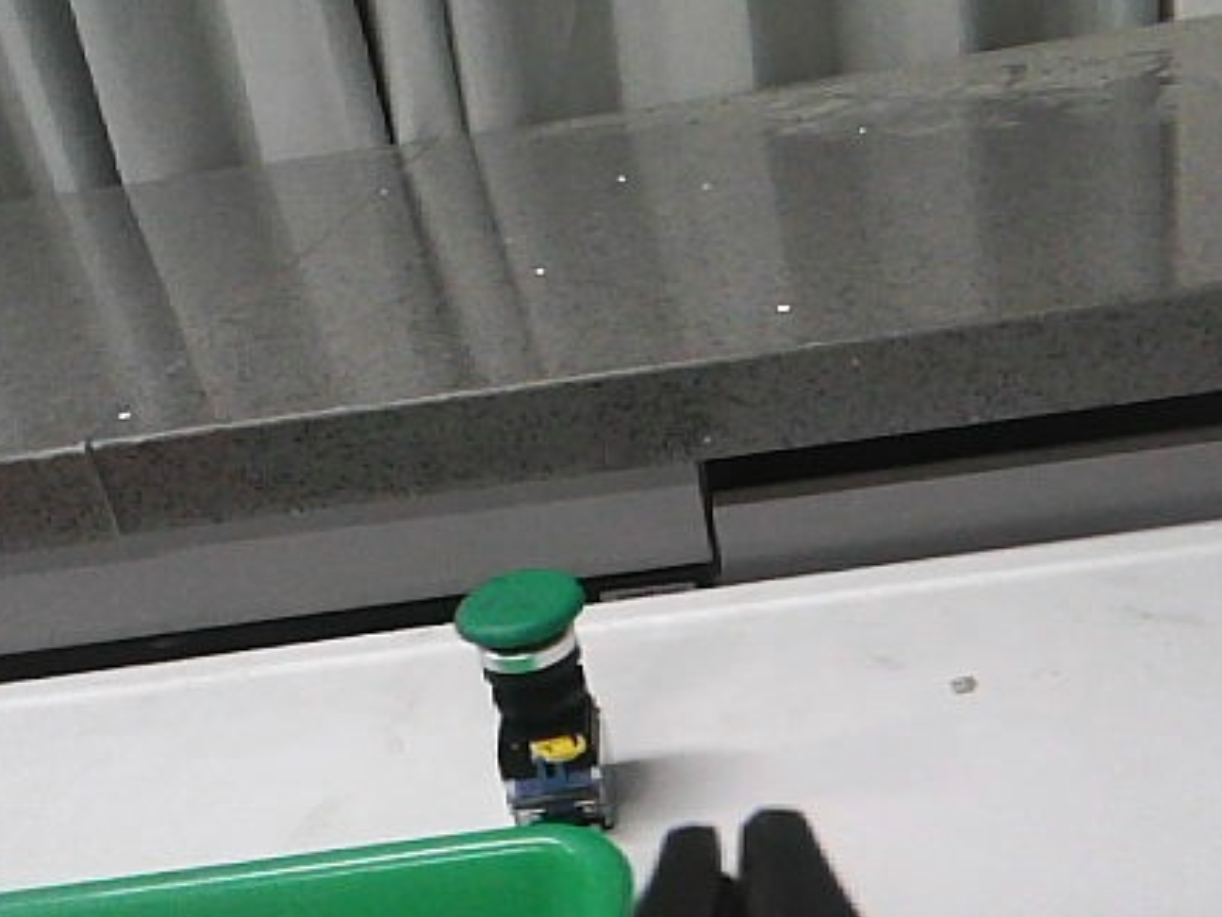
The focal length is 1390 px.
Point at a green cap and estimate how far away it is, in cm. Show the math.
Position in the image: (524, 607)
Edge pixels: (456, 609), (581, 609)
Size in the image = 581 - 456 = 125 px
True size: about 3.7 cm
Distance = focal length * true size / size in the image = 1390 * 3.7 / 125 = 41.1 cm
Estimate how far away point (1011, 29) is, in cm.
110.6
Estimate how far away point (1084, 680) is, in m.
0.469
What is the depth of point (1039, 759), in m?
0.434
